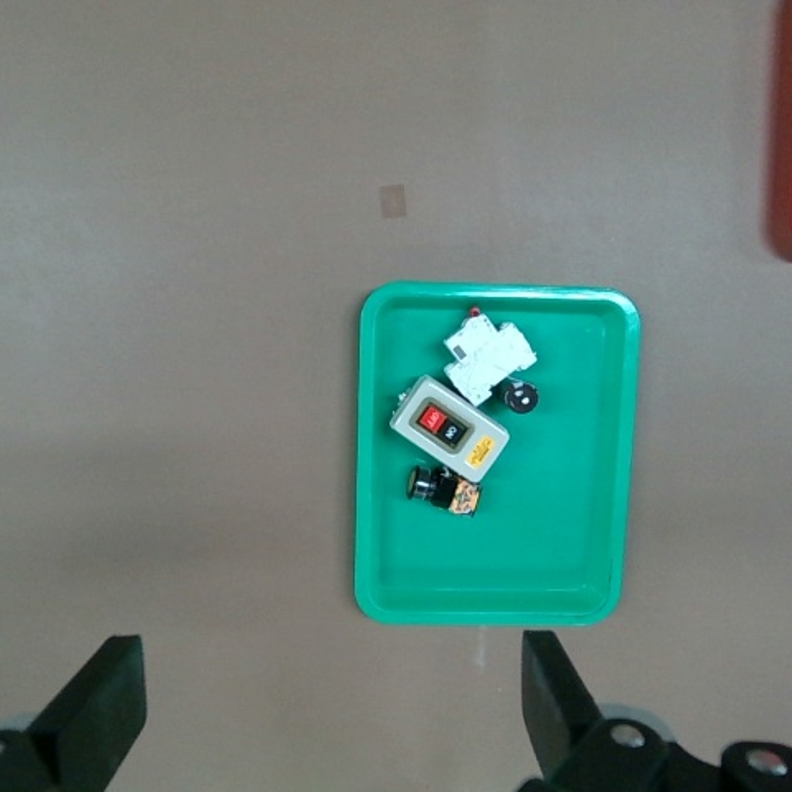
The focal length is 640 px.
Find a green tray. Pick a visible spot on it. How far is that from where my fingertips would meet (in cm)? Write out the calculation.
Where the fingertips would meet: pixel (336, 645), depth ~ 16.4 cm
Green tray: pixel (538, 560), depth ~ 64.7 cm
Ahead = object depth - fingertip depth = 64.7 - 16.4 = 48.3 cm
Right of the fingertips ~ 17.5 cm
Down from the fingertips ~ 9.7 cm
Straight-line distance = sqrt(ahead**2 + right**2 + down**2) = sqrt(48.3**2 + 17.5**2 + 9.7**2) = 52.3 cm
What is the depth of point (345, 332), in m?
0.62
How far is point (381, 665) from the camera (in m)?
0.66
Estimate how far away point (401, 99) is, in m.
0.59
